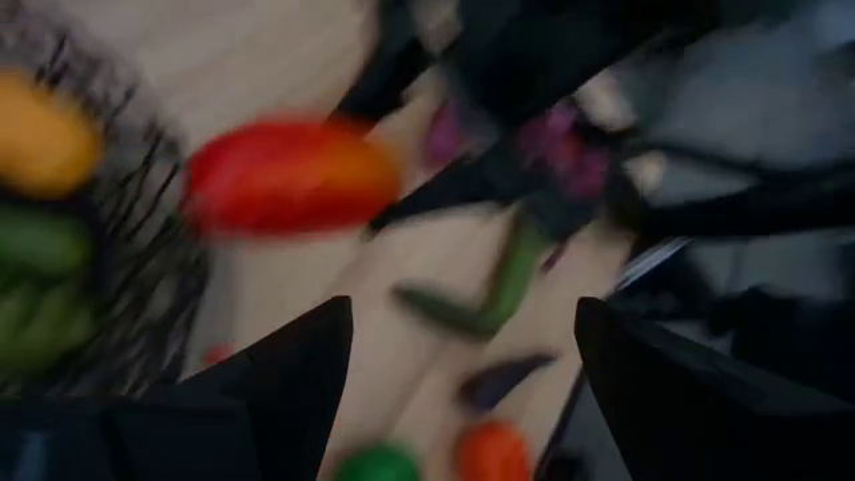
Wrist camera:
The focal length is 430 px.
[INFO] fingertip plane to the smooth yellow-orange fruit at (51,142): 6 inches
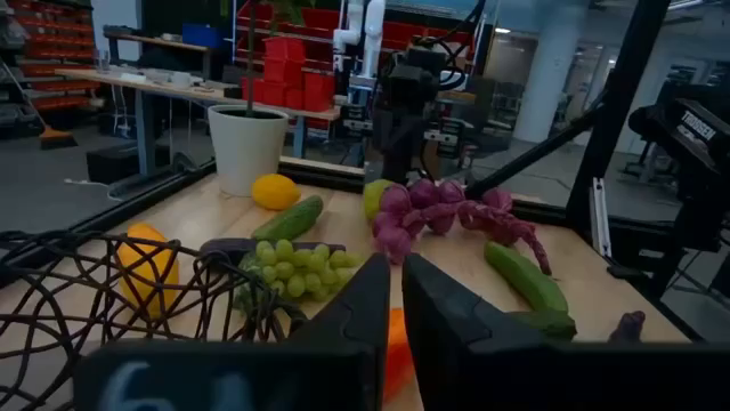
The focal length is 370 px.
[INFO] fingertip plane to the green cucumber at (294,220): 15 inches
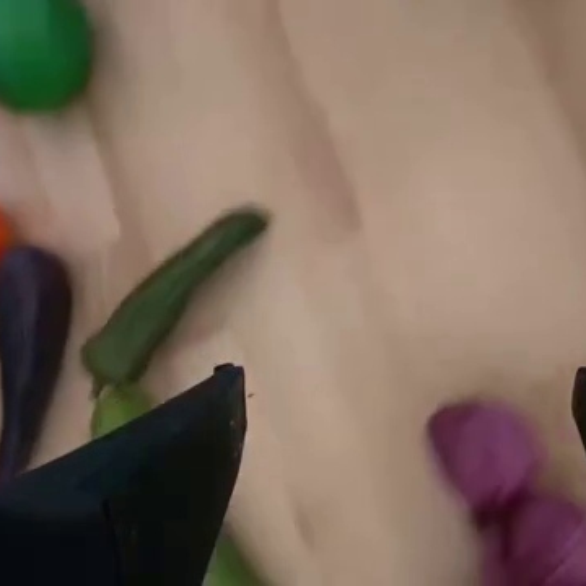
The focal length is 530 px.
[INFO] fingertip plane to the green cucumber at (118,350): 6 inches
